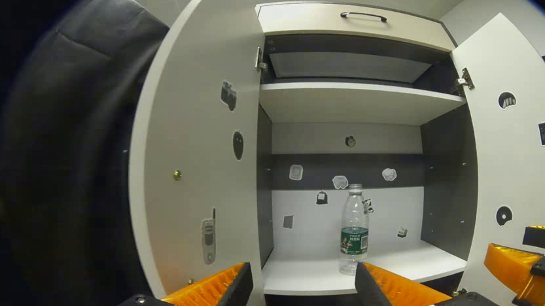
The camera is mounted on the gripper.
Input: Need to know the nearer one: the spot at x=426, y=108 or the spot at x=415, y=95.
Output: The spot at x=415, y=95.
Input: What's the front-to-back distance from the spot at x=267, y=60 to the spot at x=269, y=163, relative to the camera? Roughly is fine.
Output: 9 cm.
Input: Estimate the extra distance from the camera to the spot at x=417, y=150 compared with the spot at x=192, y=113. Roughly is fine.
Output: 40 cm.
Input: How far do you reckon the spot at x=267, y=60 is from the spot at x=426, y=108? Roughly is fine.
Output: 43 cm.
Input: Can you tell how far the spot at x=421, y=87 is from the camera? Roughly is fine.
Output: 53 cm.
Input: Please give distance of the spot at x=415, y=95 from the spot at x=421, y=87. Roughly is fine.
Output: 26 cm.
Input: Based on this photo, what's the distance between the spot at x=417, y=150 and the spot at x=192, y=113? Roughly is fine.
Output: 66 cm.
